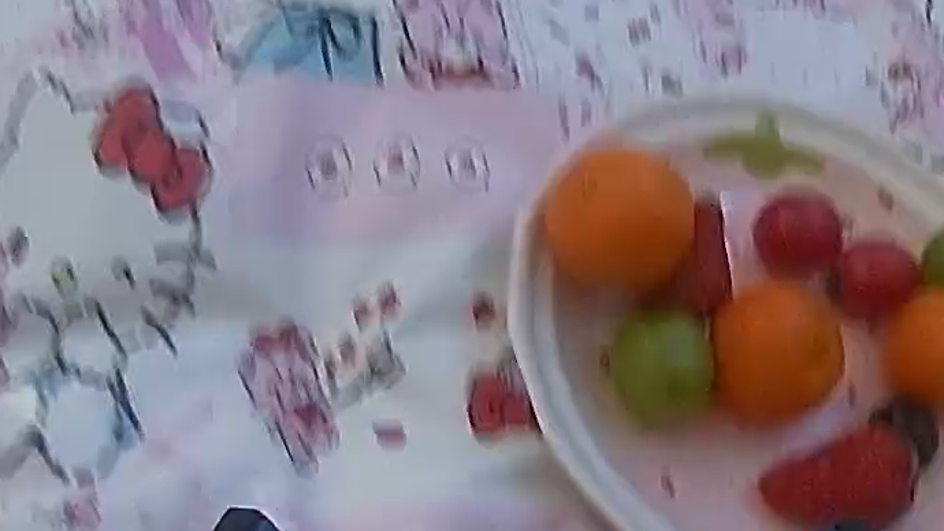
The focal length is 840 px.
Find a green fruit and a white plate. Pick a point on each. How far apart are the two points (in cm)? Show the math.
Green fruit: pixel (657, 356), depth: about 23.9 cm
White plate: pixel (679, 491), depth: about 24.1 cm
Offset in the image plane: about 4.1 cm
Depth offset = 24.1 - 23.9 = 0.2 cm
Total distance = sqrt(offset in the image plane^2 + depth offset^2) = sqrt(4.1^2 + 0.2^2) = 4.1 cm
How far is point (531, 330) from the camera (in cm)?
23.7
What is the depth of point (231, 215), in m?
0.244
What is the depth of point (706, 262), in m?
0.255
